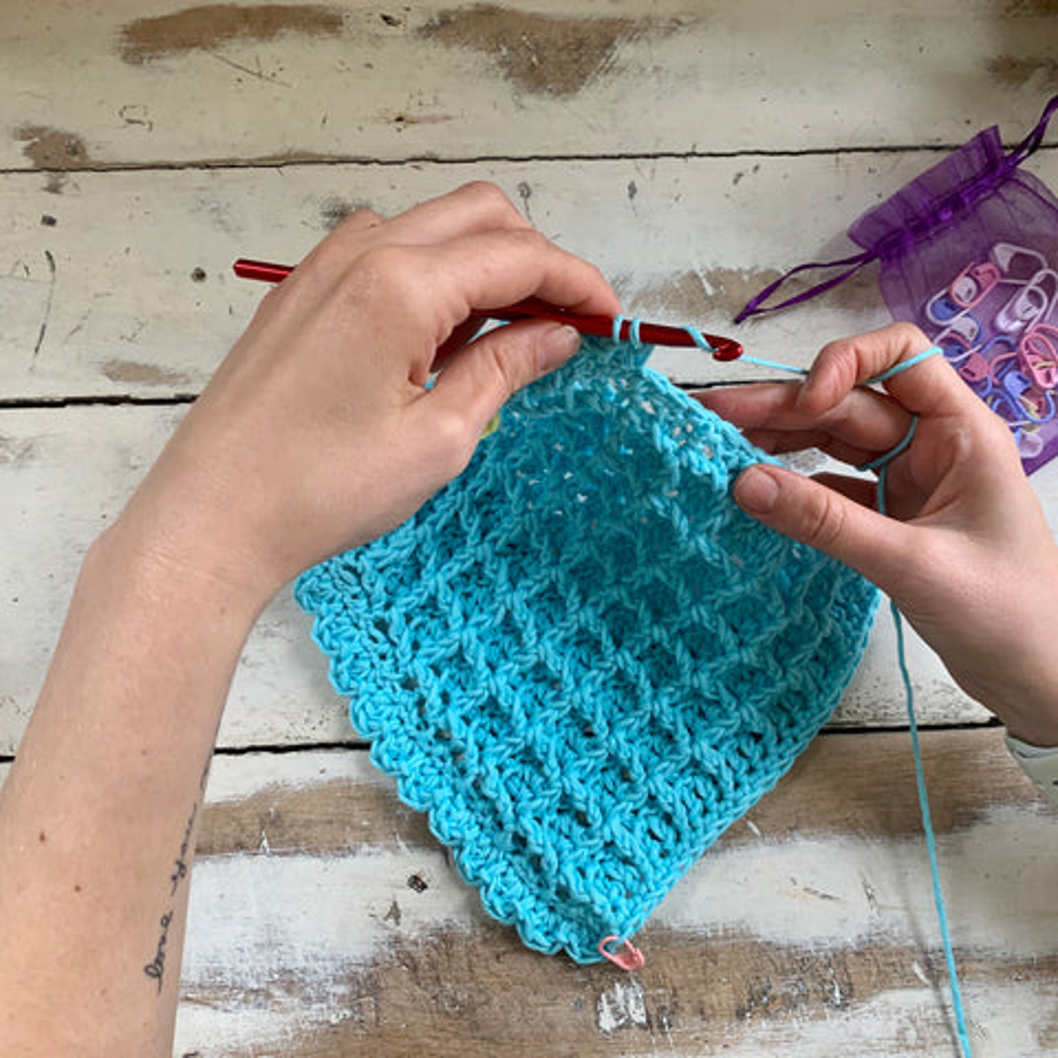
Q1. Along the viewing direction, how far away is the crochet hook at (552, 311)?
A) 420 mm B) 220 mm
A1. A

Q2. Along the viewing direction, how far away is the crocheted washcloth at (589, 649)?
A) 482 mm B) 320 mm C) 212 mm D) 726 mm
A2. A

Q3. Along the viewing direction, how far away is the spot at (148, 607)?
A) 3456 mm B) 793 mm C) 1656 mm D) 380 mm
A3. D

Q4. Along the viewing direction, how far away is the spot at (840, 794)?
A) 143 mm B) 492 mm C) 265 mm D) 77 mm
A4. B

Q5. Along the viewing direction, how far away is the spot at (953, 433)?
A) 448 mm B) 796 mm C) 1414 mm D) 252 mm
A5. A

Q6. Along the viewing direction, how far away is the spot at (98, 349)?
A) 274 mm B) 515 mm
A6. B

